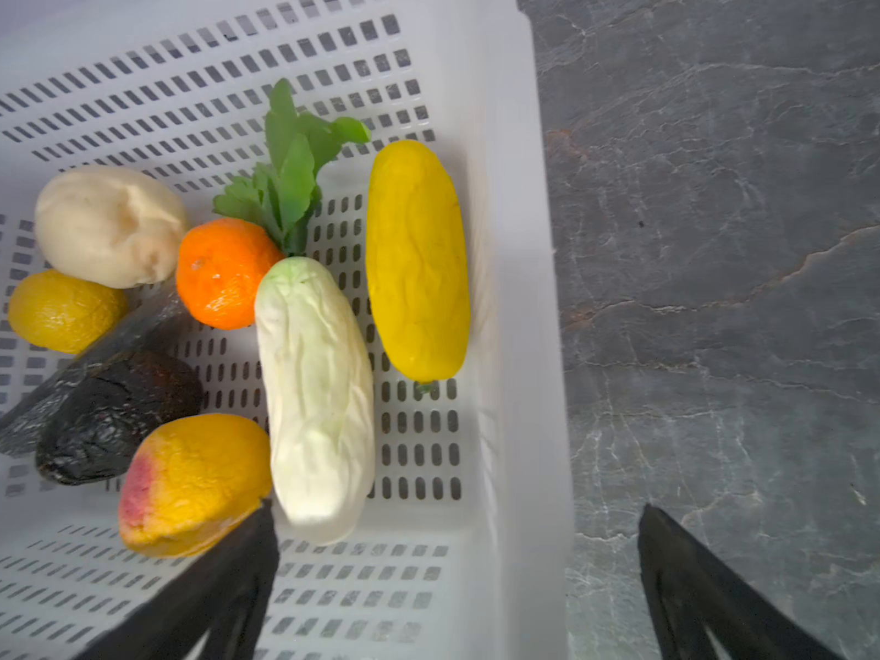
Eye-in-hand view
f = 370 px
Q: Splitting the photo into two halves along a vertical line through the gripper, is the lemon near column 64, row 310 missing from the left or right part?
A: Right.
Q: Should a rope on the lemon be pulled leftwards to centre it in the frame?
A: No.
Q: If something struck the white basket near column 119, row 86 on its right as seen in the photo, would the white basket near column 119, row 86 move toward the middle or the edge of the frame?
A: The edge.
